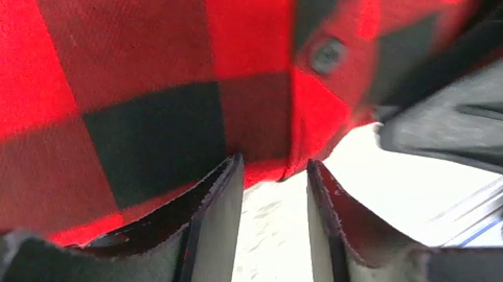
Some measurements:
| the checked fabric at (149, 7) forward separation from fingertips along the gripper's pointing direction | 0.7 cm |
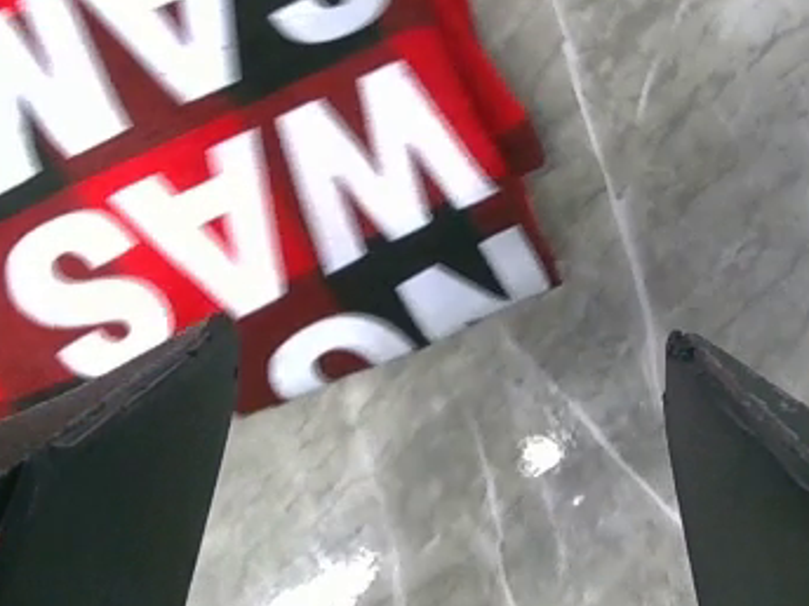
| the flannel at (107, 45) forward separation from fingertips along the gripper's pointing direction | 7.6 cm |
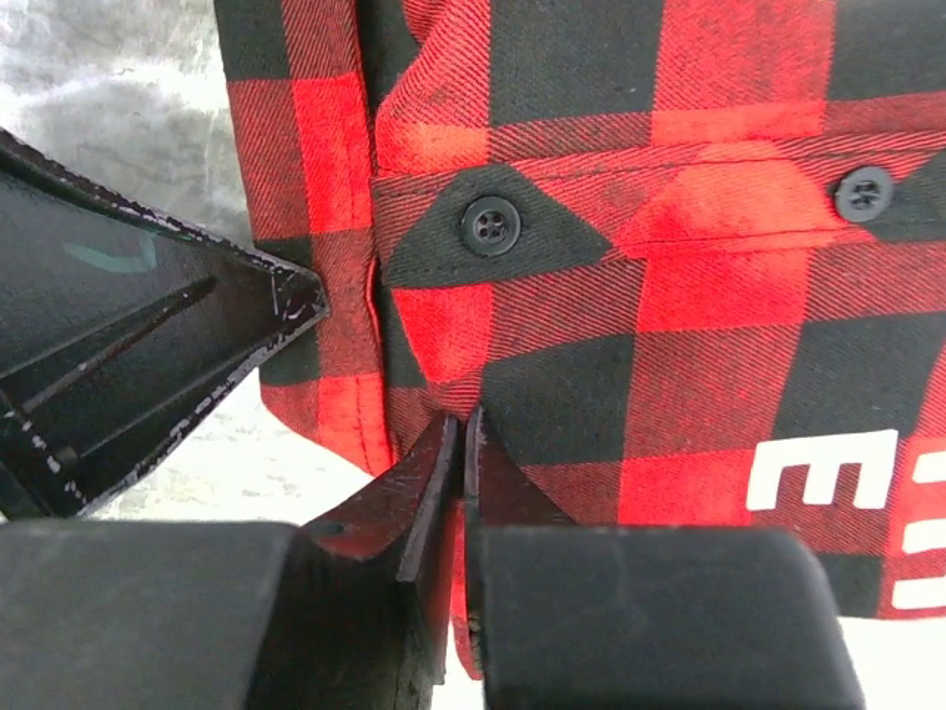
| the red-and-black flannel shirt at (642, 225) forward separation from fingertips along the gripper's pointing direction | 2.5 cm |
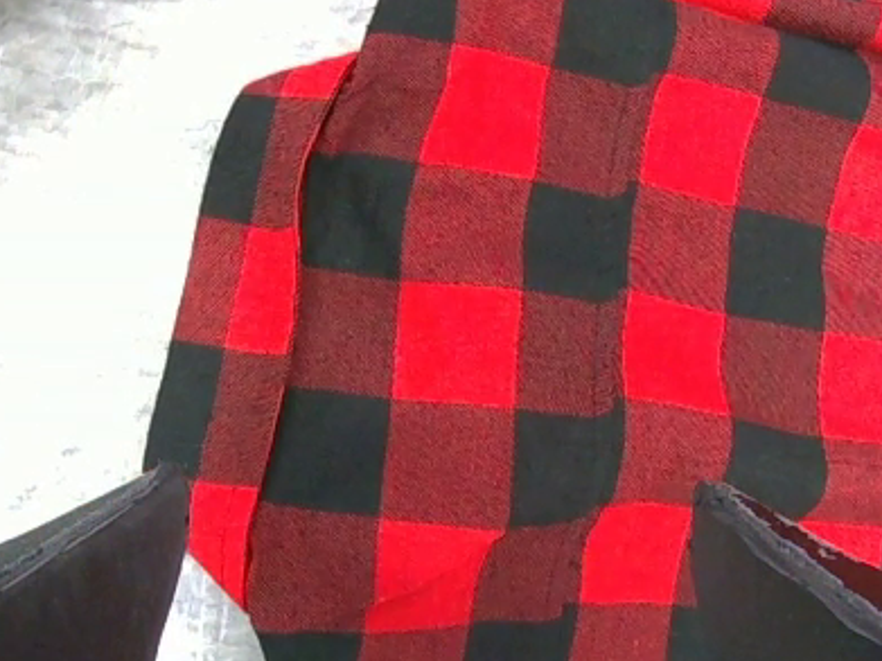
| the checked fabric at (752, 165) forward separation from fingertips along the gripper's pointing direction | 18.5 cm |
